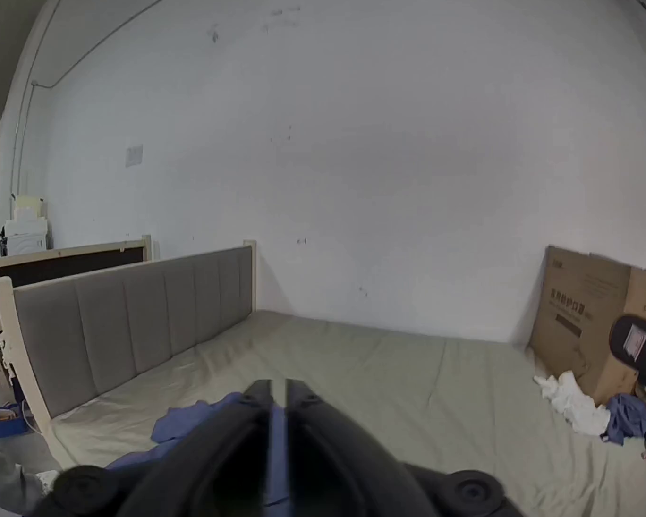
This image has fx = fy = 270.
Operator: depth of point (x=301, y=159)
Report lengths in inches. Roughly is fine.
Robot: 52 in
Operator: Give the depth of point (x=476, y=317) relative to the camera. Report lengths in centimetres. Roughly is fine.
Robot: 117 cm
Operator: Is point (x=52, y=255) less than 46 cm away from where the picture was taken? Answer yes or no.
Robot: no
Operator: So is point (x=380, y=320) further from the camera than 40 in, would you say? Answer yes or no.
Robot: yes
